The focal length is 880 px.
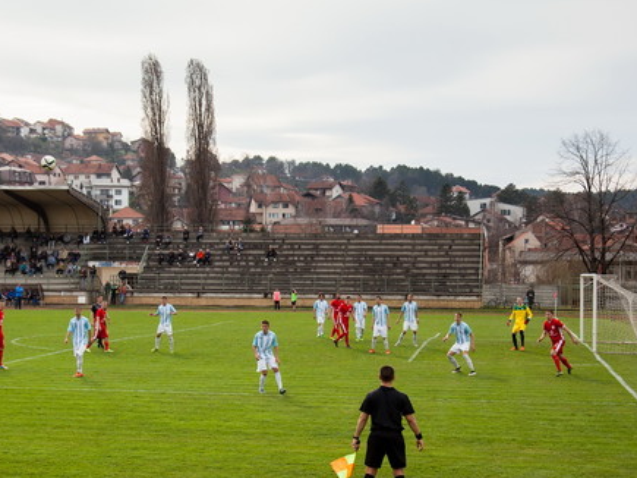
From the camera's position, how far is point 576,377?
2554 cm

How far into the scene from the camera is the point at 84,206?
68086 millimetres

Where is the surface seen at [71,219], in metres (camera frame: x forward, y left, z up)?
(70.08, 20.01, 1.61)

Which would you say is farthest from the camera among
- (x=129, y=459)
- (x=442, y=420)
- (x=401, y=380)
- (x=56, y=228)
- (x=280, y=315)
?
(x=56, y=228)

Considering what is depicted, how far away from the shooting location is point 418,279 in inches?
2467

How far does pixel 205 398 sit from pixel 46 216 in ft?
176

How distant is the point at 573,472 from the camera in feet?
45.1

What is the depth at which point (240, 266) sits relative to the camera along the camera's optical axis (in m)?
65.2

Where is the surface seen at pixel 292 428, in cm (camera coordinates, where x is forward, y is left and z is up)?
(1666, 50, -358)

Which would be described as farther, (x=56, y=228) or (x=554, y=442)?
(x=56, y=228)

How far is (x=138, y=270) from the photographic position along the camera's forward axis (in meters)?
64.1

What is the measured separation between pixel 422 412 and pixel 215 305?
1643 inches

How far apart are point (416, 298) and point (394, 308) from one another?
2.89 meters

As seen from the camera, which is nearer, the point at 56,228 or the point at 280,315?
the point at 280,315

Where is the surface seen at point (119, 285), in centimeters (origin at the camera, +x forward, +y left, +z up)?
(6057, 1386, -321)

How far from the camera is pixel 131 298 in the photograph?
2395 inches

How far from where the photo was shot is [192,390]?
2102 centimetres

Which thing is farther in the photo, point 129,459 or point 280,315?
point 280,315

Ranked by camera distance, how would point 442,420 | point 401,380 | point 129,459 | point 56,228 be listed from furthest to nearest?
point 56,228 → point 401,380 → point 442,420 → point 129,459

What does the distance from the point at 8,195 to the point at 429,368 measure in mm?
47243

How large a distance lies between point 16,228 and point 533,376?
178ft

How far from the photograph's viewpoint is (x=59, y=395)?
65.6 ft

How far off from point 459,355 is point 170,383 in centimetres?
1194
